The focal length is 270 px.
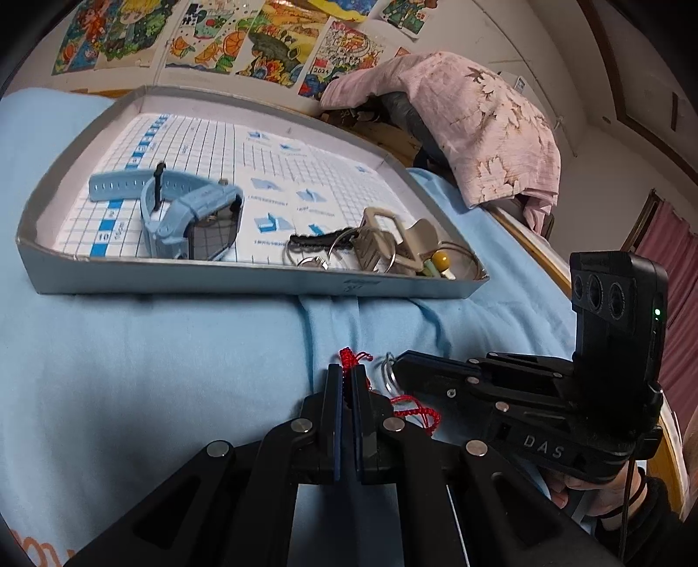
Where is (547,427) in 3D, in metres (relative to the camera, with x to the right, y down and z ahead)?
(0.088, 0.054, 0.082)

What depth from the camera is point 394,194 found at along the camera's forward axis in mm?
331

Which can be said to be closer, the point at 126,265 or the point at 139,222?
the point at 126,265

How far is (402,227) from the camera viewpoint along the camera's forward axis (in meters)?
0.20

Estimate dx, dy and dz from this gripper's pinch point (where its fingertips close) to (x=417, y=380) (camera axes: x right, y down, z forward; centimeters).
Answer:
(3.8, 0.5, 0.3)

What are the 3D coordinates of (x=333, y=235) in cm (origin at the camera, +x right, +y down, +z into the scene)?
(-0.8, -4.8, 18.5)

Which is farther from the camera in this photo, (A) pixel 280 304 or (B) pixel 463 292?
(B) pixel 463 292

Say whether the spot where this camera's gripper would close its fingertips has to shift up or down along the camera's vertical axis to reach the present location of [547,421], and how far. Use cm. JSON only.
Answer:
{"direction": "down", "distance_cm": 1.9}

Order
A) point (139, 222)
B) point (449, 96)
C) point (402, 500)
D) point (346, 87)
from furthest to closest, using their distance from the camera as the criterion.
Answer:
point (346, 87)
point (449, 96)
point (139, 222)
point (402, 500)

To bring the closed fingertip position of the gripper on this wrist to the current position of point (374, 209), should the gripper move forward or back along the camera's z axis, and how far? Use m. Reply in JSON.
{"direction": "forward", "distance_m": 0.065}

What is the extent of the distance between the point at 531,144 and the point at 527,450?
582 millimetres

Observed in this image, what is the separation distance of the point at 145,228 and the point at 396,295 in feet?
0.50

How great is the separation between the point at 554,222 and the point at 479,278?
268.4 cm

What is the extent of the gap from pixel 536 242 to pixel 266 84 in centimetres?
99.4

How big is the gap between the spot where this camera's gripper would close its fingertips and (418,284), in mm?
82

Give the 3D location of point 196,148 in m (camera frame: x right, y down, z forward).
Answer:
(-0.125, -0.130, 0.173)

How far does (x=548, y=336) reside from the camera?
20.6cm

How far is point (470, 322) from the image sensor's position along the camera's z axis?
0.19m

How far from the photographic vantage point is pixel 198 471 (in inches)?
2.09

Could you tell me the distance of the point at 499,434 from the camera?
0.10 metres

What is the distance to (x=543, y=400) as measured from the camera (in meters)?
0.10

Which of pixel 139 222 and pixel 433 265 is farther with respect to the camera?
pixel 433 265

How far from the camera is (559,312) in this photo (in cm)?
24.2

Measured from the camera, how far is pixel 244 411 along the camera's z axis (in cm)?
8.6

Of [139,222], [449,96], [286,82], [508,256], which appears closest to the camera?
[139,222]

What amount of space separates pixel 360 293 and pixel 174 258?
104mm

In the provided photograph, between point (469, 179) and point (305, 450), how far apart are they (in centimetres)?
41.6
